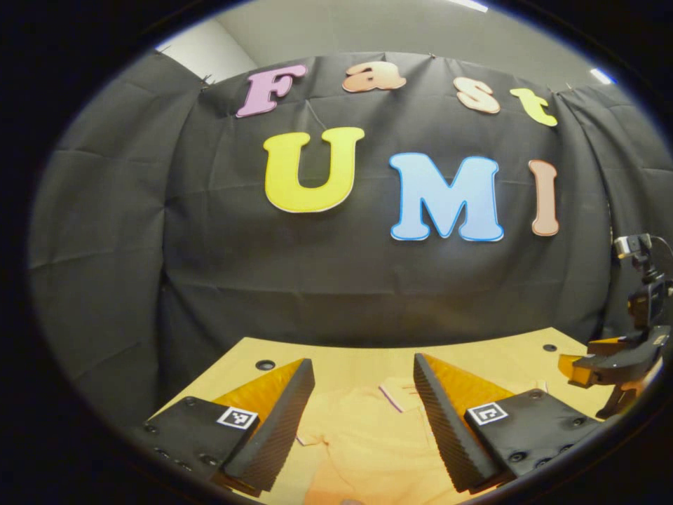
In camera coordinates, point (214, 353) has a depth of 71 cm.
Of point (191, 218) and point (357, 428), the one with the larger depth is point (191, 218).
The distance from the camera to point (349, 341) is 61 cm.
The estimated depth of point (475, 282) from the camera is 55 cm.
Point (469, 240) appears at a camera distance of 53 cm.
